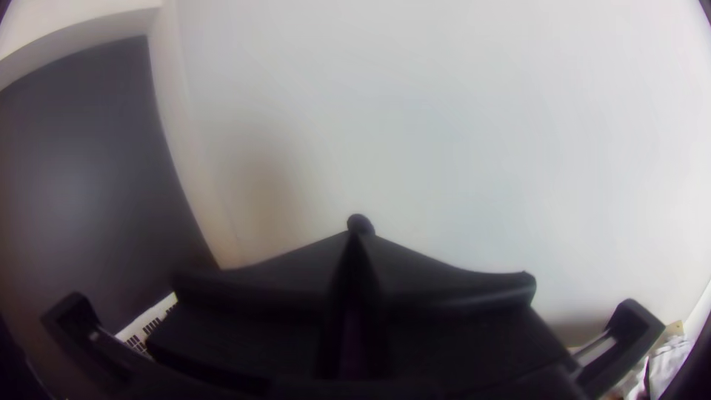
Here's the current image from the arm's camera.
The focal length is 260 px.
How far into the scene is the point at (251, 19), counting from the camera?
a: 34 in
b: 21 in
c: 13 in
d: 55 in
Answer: b: 21 in
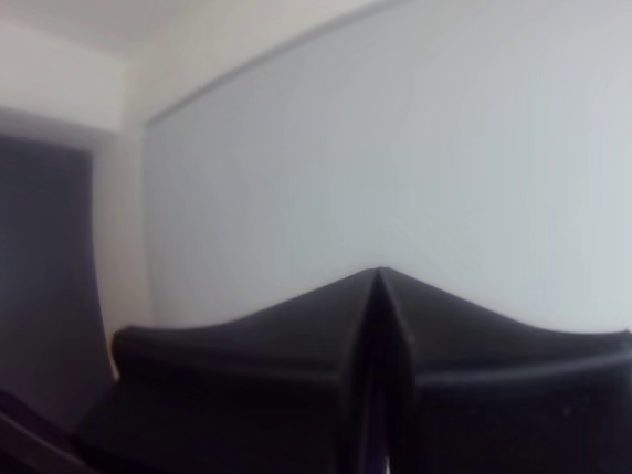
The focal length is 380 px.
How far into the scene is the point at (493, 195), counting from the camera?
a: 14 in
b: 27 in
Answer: b: 27 in
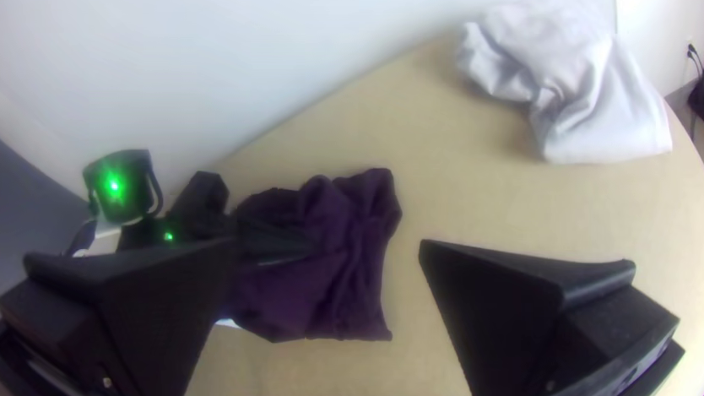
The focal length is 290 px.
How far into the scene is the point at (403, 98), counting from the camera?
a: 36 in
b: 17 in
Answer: b: 17 in
